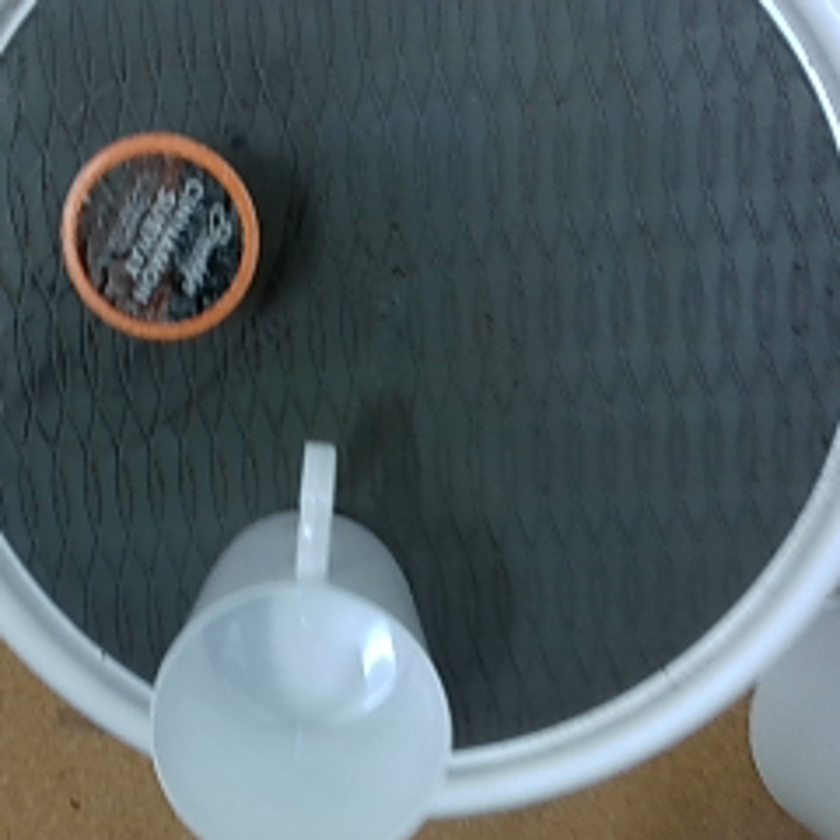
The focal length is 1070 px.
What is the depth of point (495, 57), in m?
0.302
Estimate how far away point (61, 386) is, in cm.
32.9
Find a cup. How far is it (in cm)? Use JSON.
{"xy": [302, 715], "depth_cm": 32.6}
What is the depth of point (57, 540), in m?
0.339
